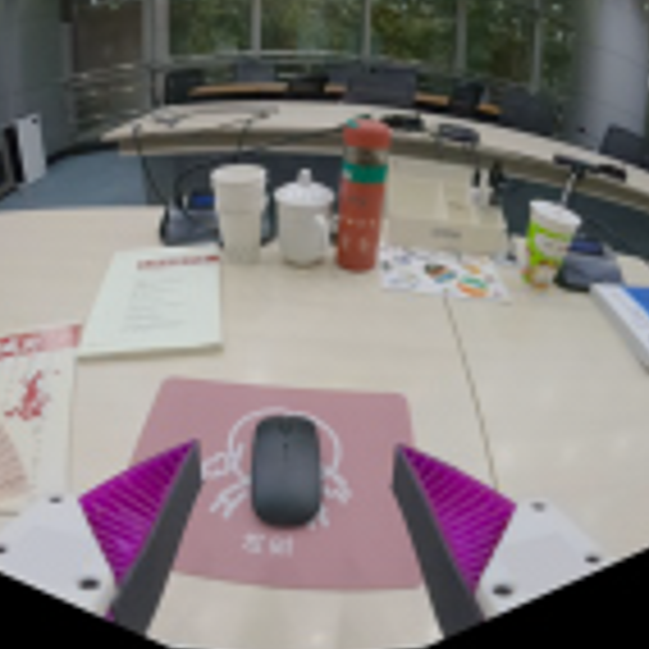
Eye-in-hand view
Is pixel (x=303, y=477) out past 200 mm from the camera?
Yes
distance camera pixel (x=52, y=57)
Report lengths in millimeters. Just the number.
3179
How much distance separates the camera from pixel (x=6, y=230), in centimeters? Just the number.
69.9
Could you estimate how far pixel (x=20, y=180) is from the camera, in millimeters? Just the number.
3060
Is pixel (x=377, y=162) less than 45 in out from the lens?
Yes
